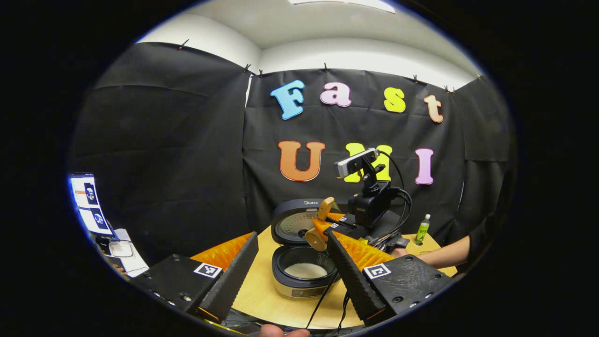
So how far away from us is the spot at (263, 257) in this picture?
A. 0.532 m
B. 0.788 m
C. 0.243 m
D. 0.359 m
A
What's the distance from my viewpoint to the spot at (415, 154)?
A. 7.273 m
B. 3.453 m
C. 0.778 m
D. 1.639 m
C
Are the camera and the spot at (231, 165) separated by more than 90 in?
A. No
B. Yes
A
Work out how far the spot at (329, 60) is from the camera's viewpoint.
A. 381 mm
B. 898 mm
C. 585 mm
B
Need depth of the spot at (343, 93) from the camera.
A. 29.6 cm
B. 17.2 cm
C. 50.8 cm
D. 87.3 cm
D
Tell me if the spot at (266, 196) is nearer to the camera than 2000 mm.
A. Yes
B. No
A
